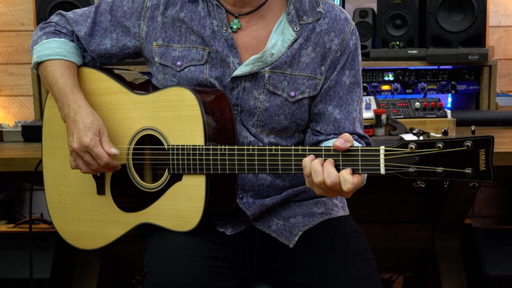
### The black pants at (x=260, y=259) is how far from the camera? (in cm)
approx. 188 centimeters

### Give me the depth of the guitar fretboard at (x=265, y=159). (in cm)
approx. 179 centimeters

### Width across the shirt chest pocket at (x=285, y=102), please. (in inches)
approx. 5 inches

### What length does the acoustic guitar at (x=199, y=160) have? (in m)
approx. 1.03 meters

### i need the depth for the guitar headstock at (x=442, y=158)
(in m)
approx. 1.69 meters

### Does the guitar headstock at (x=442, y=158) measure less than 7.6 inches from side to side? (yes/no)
yes

